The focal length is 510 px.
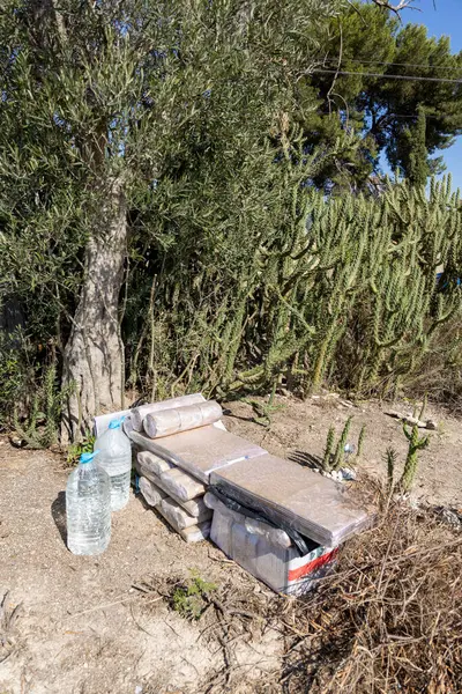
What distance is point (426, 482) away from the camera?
13.0 ft

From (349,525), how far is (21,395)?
3.08 metres

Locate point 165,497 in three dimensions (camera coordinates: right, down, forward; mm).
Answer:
(-407, 939, 3203)

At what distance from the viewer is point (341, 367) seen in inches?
240

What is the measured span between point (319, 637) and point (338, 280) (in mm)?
3731

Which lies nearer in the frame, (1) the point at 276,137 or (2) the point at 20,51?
(2) the point at 20,51

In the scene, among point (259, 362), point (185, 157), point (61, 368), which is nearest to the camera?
point (185, 157)

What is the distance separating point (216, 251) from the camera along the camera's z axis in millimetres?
3957

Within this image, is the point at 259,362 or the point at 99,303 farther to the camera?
the point at 259,362

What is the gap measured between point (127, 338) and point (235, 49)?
246 centimetres

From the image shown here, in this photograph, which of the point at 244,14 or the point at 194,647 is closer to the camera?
the point at 194,647

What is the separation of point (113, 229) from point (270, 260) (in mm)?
1908

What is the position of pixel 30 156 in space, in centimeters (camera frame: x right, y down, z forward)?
(-126, -119, 323)

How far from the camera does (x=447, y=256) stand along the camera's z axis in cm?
684

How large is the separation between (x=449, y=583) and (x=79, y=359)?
290cm

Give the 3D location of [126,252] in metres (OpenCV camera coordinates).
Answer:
(-0.78, -0.70, 3.83)

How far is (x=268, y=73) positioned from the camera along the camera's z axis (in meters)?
3.60

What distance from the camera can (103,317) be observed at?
394 cm

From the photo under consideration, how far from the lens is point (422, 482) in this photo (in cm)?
396

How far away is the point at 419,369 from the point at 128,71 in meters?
4.67

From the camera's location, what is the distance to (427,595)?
2.17m

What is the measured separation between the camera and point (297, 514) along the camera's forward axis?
7.89 feet

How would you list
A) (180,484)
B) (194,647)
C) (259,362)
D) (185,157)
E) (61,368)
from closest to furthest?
1. (194,647)
2. (180,484)
3. (185,157)
4. (61,368)
5. (259,362)
